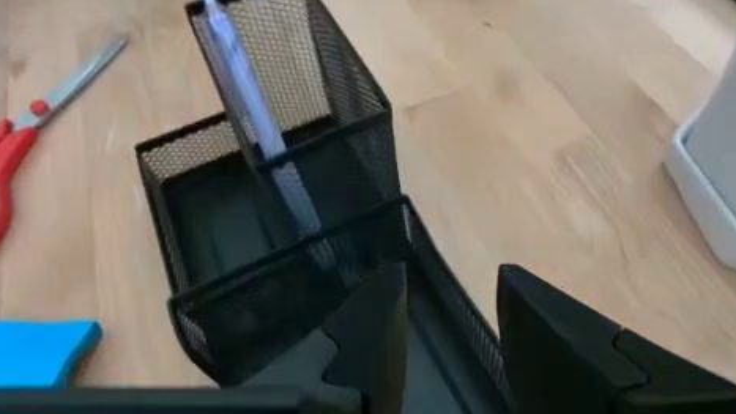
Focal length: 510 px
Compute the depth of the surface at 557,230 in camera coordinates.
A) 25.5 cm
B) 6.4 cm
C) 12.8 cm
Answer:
A) 25.5 cm
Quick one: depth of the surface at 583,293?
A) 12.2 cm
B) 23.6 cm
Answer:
B) 23.6 cm
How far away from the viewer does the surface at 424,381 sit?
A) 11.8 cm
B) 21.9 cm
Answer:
B) 21.9 cm
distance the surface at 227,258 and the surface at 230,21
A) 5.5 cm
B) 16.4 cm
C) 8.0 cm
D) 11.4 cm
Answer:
D) 11.4 cm
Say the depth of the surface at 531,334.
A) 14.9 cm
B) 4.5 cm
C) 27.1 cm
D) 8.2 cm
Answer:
D) 8.2 cm
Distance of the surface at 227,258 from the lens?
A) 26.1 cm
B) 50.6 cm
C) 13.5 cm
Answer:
A) 26.1 cm
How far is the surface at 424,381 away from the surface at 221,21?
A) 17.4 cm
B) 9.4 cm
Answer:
A) 17.4 cm
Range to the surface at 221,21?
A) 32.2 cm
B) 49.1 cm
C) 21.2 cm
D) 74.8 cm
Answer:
C) 21.2 cm
